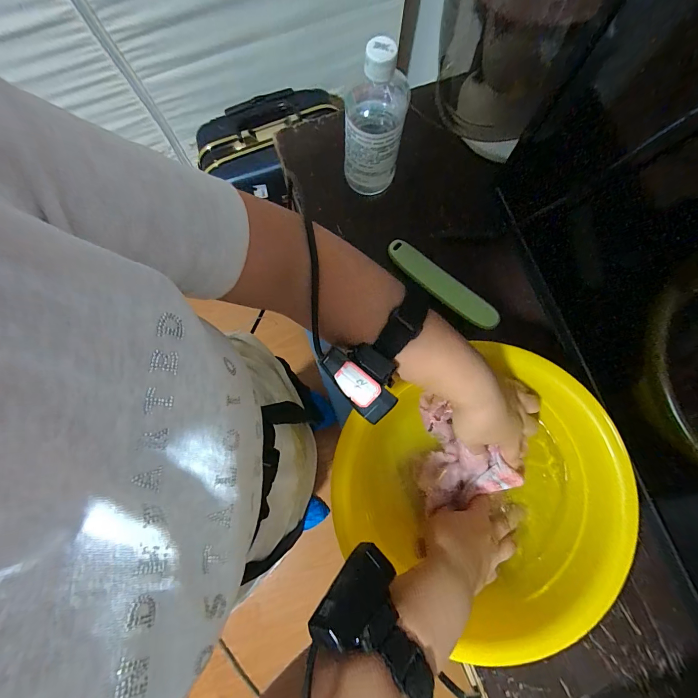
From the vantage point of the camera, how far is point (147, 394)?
0.177m

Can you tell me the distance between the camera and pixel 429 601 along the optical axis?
0.275 m

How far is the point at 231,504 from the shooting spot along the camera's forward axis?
0.672 feet

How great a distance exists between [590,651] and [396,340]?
16.90 inches

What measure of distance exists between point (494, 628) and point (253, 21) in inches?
41.01

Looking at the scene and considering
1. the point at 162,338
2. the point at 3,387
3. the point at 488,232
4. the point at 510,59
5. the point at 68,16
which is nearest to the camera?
the point at 3,387

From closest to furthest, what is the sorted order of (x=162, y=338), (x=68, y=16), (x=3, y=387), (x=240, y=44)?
(x=3, y=387), (x=162, y=338), (x=68, y=16), (x=240, y=44)

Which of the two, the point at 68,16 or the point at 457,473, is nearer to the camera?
the point at 457,473

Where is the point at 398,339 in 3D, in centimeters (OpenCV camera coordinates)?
(3.9, -0.7, 27.8)

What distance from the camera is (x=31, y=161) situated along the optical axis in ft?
0.459

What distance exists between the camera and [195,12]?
66.2 centimetres

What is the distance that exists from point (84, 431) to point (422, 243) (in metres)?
0.435

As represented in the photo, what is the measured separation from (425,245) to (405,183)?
0.094 m

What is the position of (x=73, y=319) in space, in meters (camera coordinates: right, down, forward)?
(-0.121, -0.013, 0.153)

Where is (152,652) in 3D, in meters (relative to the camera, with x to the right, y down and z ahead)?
(-0.087, 0.134, 0.155)

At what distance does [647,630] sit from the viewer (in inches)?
15.70

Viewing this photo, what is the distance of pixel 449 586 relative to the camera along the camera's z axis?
11.25 inches

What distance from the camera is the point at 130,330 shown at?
0.168 m

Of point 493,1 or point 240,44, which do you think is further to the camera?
point 240,44

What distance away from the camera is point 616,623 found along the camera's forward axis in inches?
16.03

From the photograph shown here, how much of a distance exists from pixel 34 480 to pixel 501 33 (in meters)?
0.519

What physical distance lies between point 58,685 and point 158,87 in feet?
3.185
